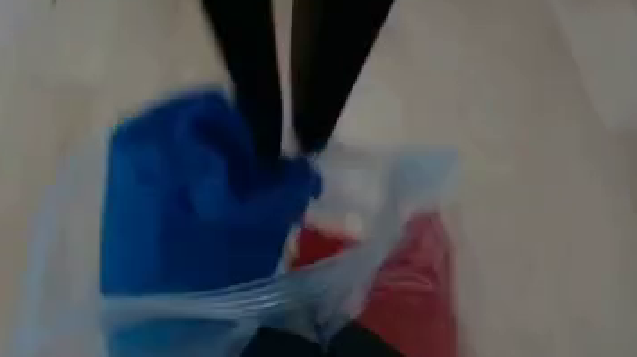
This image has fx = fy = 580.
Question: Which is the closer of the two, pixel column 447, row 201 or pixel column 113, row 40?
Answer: Pixel column 447, row 201 is closer to the camera.

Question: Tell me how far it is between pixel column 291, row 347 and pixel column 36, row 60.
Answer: Just about 12.5 inches.

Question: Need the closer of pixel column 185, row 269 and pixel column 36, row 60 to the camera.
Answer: That's pixel column 185, row 269.

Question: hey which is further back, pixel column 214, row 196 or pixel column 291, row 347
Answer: My answer is pixel column 214, row 196.

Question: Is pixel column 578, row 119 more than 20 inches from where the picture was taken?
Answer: no

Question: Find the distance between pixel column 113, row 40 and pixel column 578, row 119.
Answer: Around 10.4 inches, point to point.

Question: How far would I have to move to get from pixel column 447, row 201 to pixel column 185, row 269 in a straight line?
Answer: ~7.4 inches

